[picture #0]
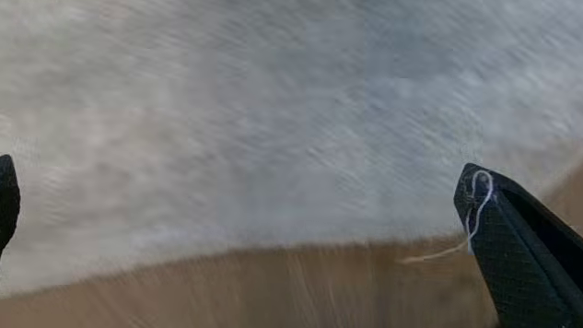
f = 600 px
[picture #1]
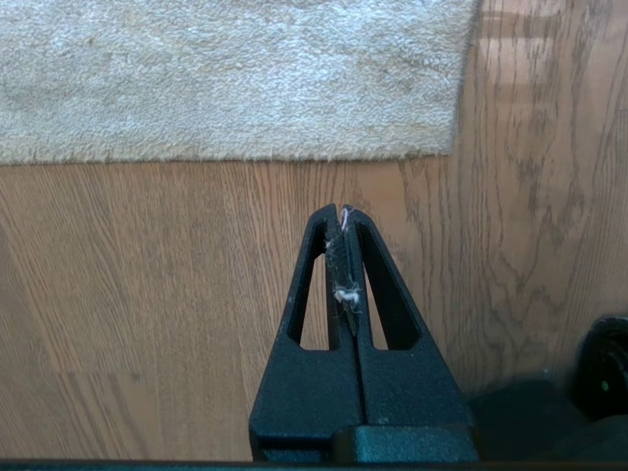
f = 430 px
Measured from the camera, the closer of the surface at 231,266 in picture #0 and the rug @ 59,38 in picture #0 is the rug @ 59,38 in picture #0.
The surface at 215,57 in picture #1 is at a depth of 38.7 centimetres.
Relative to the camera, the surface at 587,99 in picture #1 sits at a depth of 40.4 centimetres.
